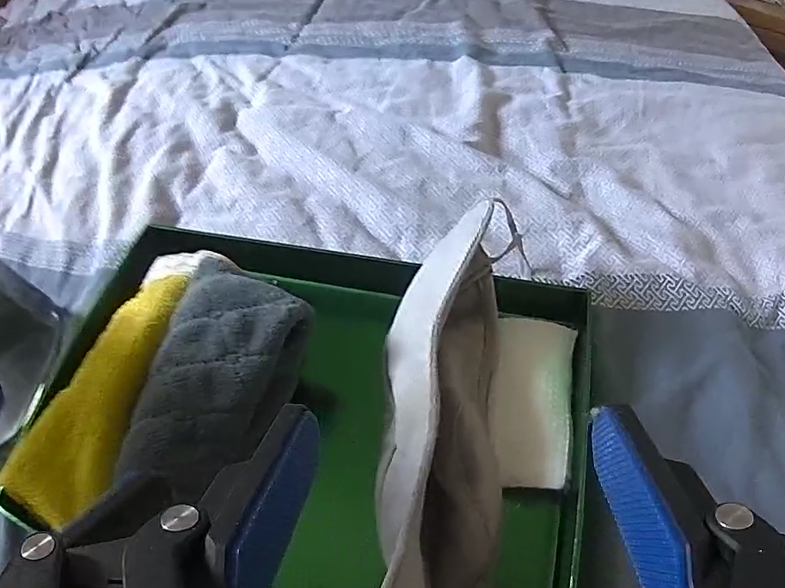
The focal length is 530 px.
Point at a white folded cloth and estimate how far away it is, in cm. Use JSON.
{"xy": [538, 402], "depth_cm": 26.8}
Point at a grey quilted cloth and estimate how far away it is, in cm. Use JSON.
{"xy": [216, 368], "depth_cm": 23.3}
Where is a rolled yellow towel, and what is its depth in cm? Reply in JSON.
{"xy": [87, 411], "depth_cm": 22.8}
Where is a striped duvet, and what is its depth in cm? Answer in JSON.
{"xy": [413, 119], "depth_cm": 45.8}
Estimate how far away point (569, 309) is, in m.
0.309
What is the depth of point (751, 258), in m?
0.371
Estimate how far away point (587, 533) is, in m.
0.236
